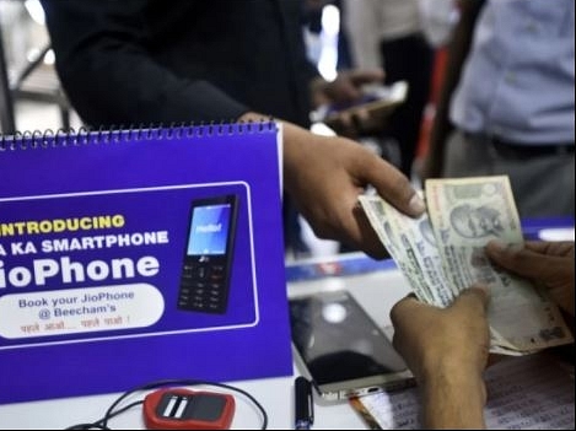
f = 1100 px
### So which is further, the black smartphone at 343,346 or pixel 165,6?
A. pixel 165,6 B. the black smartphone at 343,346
A

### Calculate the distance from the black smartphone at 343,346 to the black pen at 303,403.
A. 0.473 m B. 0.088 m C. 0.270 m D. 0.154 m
B

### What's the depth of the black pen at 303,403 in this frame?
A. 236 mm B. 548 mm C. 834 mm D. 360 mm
C

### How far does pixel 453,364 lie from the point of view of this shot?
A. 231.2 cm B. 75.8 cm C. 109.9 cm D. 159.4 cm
B

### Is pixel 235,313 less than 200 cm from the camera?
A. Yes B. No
A

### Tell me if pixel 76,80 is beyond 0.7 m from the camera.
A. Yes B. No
A

